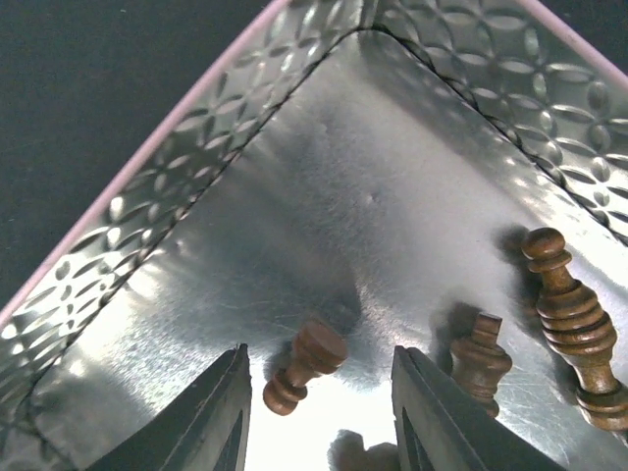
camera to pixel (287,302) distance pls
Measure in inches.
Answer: 5
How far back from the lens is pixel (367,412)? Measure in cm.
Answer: 12
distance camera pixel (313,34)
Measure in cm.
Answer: 10
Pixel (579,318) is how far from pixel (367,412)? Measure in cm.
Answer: 7
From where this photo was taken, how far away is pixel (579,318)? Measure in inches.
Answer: 4
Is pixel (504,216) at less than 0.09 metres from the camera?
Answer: No.
